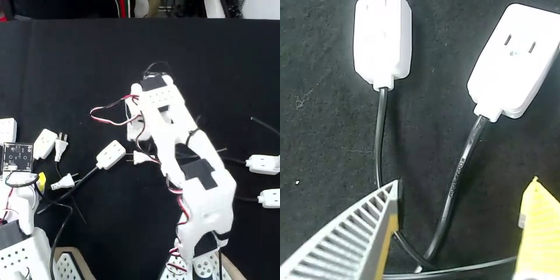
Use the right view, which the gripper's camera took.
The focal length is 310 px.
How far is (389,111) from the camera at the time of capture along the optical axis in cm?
17.6

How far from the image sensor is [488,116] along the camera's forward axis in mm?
145

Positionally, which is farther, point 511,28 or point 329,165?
point 329,165

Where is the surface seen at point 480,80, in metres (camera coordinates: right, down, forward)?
(0.029, -0.028, 0.146)

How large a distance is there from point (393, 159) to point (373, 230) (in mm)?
74

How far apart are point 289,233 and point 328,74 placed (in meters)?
0.098

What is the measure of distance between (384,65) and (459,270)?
0.107m

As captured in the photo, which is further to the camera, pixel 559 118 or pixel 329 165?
pixel 329 165

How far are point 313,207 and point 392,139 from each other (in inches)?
2.35

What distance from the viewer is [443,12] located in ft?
0.597

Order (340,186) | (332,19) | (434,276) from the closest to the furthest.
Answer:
1. (434,276)
2. (340,186)
3. (332,19)

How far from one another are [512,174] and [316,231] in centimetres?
10.9

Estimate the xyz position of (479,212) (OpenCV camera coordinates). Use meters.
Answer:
(0.028, 0.034, 0.147)

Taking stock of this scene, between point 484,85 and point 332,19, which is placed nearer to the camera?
point 484,85

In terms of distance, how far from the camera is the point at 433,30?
18.1 centimetres

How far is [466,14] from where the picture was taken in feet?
0.580

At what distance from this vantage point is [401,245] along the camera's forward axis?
0.138 meters

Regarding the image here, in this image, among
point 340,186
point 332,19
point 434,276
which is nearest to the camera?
point 434,276

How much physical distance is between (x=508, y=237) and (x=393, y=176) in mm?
64

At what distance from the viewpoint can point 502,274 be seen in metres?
0.138

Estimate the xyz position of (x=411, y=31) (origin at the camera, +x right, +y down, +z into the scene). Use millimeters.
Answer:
(-5, -65, 185)

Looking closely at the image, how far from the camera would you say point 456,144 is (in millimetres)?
159

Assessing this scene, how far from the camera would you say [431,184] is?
0.158 meters
